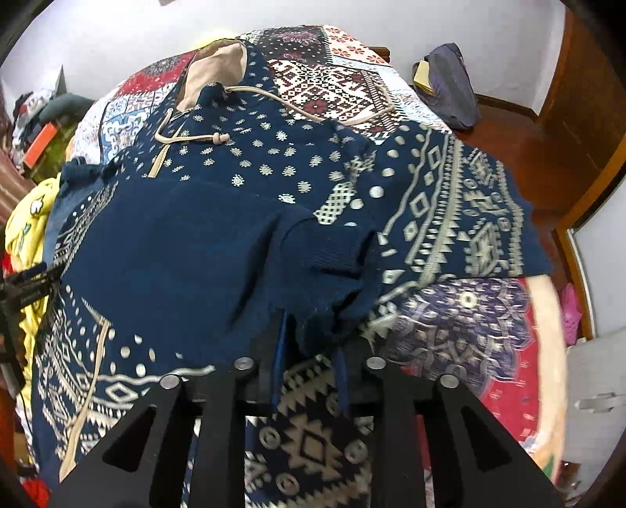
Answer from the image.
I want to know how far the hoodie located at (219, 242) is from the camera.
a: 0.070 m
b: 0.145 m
b
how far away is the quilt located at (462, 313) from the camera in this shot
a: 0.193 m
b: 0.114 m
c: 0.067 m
b
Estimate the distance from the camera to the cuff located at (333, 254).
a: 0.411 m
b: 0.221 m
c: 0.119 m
c
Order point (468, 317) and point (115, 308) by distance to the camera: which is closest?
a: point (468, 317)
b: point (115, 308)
a
